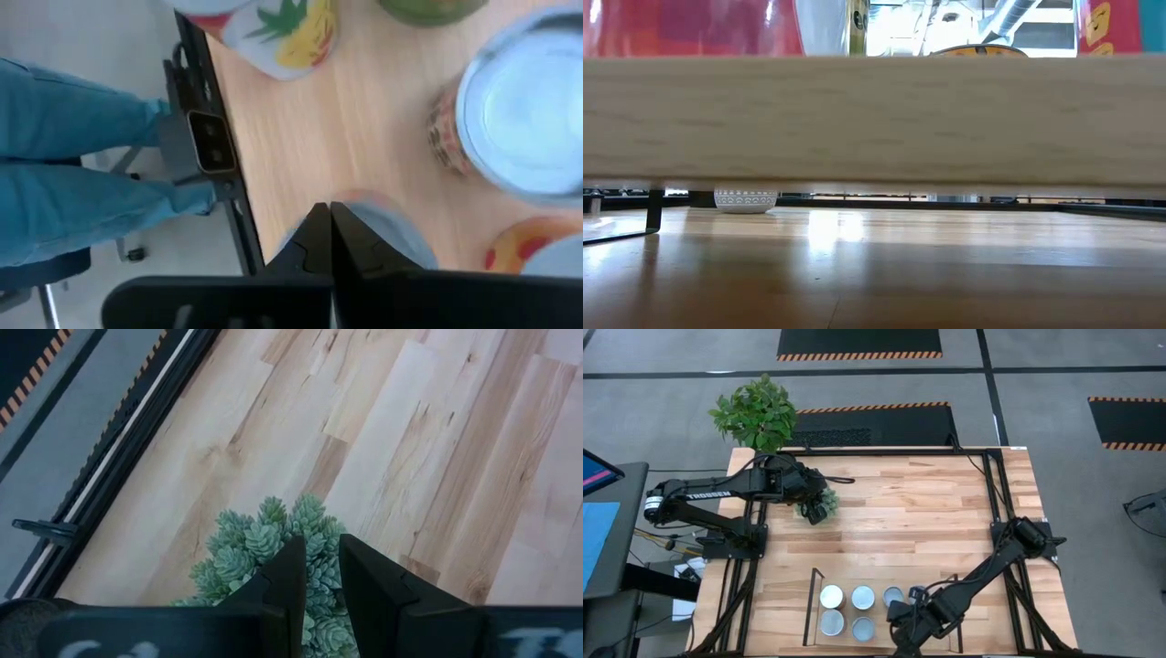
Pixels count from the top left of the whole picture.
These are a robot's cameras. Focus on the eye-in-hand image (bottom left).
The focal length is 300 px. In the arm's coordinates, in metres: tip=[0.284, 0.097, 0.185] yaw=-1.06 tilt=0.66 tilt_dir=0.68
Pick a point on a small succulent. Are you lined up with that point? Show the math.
Small succulent: at (272, 544)
Where the gripper would land if lowered vertically: (327, 564)
Gap right in the image ~ -0.033 m
Gap up in the image ~ 0.011 m
Image right, in the arm's axes = (cos(yaw), sin(yaw)) = (cos(-1.06), sin(-1.06)) = (0.489, -0.872)
Image up, in the arm's axes = (-sin(yaw), cos(yaw)) = (0.872, 0.489)
Move = gap right * image right + gap up * image up = -0.033 * (0.489, -0.872) + 0.011 * (0.872, 0.489) = (-0.007, 0.034) m
Target = tip + move = (0.284, 0.097) + (-0.007, 0.034) = (0.277, 0.131) m
Distance to move = sqrt((-0.007)**2 + 0.034**2) = 0.035 m
Lined up (within 0.02 m)? 0.035 >= 0.02, so no
